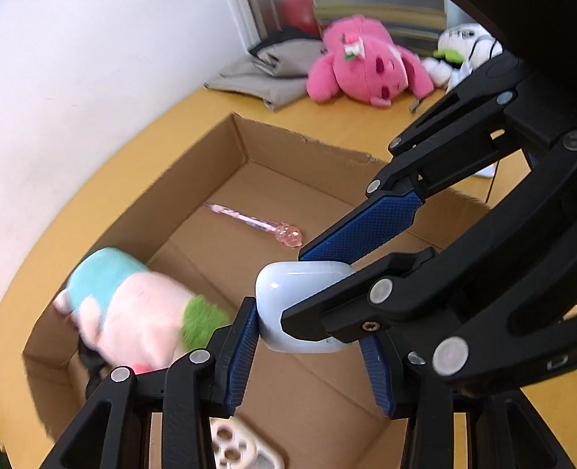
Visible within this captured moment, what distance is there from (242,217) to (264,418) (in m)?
0.229

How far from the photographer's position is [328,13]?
0.628 metres

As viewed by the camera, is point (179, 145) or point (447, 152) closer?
point (447, 152)

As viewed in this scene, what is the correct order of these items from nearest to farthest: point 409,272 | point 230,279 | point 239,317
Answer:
point 409,272 < point 239,317 < point 230,279

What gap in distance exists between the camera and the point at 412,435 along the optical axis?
47 millimetres

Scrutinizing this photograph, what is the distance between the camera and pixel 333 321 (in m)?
0.076

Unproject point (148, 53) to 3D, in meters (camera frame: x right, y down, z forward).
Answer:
(-0.389, -0.485, 0.552)

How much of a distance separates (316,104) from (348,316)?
489 millimetres

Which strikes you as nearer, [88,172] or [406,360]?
[406,360]

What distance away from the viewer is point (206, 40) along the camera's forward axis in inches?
25.81

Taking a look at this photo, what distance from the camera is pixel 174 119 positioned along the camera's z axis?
2.051 ft

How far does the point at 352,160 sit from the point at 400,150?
166 millimetres

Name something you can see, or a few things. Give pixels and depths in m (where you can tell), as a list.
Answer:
- bright pink plush toy (365, 62): 0.369 m
- phone case (239, 461): 0.168 m
- yellow table (34, 277)

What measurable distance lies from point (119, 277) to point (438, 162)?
0.254 metres

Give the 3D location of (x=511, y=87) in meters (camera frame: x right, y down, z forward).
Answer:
(0.072, -0.049, 0.058)

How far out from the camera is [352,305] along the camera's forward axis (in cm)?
7.3

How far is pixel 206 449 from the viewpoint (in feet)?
0.151

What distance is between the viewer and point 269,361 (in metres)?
0.232
